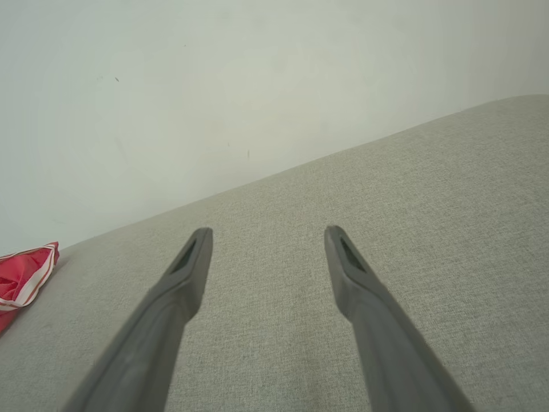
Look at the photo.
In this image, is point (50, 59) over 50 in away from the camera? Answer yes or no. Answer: no
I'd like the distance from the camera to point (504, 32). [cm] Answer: Looks like 51.1 cm.
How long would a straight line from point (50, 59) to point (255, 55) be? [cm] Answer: Close to 42.3 cm.
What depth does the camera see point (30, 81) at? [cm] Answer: That's 60.3 cm.
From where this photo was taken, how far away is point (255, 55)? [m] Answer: Estimated at 0.558 m.
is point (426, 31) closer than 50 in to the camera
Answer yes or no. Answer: yes
